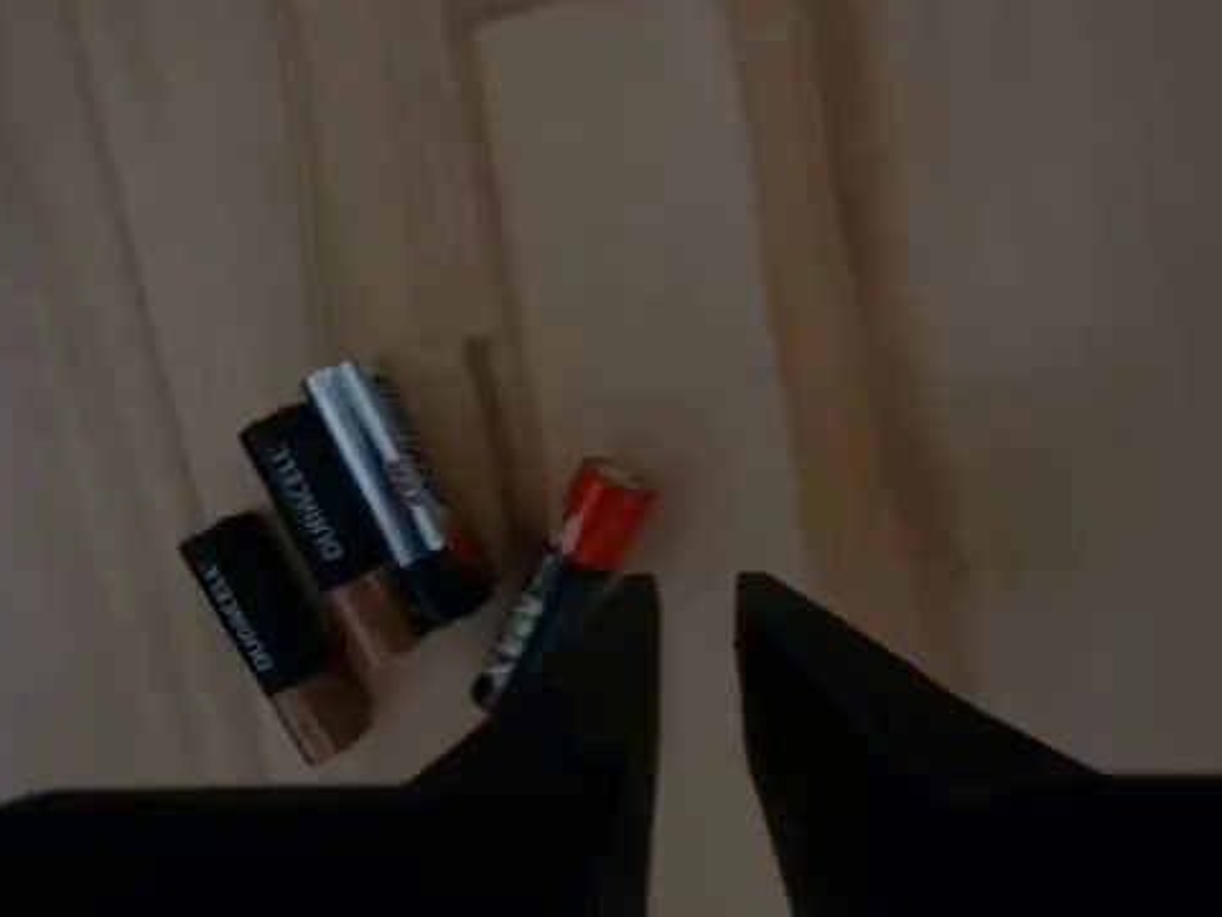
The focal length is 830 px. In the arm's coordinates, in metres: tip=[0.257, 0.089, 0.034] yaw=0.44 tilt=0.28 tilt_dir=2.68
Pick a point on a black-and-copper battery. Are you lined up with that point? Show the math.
Black-and-copper battery: pixel (235, 561)
Where the gripper would land: (723, 551)
Error right in the picture: about -0.087 m
Error up in the picture: about -0.003 m
Picture right, in the arm's axes = (cos(yaw), sin(yaw)) = (cos(0.44), sin(0.44)) = (0.905, 0.426)
Picture up, in the arm's axes = (-sin(yaw), cos(yaw)) = (-0.426, 0.905)
Move = error right * picture right + error up * picture up = -0.087 * (0.905, 0.426) + (-0.003) * (-0.426, 0.905) = (-0.077, -0.040) m
Target = tip + move = (0.257, 0.089) + (-0.077, -0.040) = (0.180, 0.049) m
Distance to move = sqrt((-0.077)^2 + (-0.040)^2) = 0.087 m
Lined up (within 0.02 m)? 0.087 >= 0.02, so no
